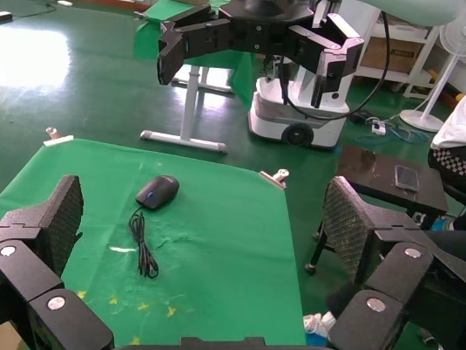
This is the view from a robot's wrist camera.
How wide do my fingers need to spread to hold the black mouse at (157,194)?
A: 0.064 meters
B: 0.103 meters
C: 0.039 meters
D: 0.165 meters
A
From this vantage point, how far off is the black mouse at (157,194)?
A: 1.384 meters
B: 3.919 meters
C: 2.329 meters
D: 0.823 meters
D
